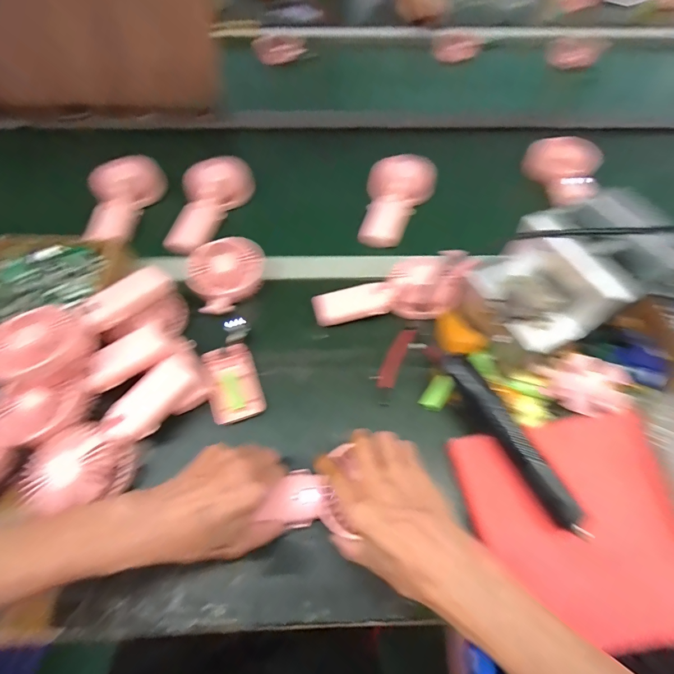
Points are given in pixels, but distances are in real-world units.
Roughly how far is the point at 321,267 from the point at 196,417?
27.1 cm

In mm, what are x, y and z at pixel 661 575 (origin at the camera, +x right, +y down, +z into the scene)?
(295, 217, 315)

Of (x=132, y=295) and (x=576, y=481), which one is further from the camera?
(x=132, y=295)

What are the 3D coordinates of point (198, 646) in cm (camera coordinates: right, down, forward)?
(-14.3, 32.0, 35.8)

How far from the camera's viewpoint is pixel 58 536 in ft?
0.81

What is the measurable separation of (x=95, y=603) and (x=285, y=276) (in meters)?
0.40

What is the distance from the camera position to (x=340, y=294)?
46.9cm

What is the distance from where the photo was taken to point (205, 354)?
43.4 centimetres

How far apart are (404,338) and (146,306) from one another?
0.33m

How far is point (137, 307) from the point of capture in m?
0.41

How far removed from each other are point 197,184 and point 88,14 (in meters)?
0.64

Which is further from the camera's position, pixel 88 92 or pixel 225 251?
pixel 88 92

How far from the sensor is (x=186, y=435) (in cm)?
40.7

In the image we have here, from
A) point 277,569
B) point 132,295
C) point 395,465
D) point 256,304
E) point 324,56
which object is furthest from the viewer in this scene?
point 324,56

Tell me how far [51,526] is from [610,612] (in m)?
0.47

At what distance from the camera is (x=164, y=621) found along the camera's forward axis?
0.32 metres

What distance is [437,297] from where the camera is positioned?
44.0cm

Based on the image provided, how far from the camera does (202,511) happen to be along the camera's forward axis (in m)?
0.28

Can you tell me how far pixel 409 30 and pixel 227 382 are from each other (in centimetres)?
94.8

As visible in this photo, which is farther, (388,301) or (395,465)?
(388,301)

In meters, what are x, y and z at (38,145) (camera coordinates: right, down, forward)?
(-0.633, -0.406, 0.735)

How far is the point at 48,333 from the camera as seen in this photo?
0.36 meters

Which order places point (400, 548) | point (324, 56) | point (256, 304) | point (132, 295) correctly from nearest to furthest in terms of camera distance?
point (400, 548) < point (132, 295) < point (256, 304) < point (324, 56)
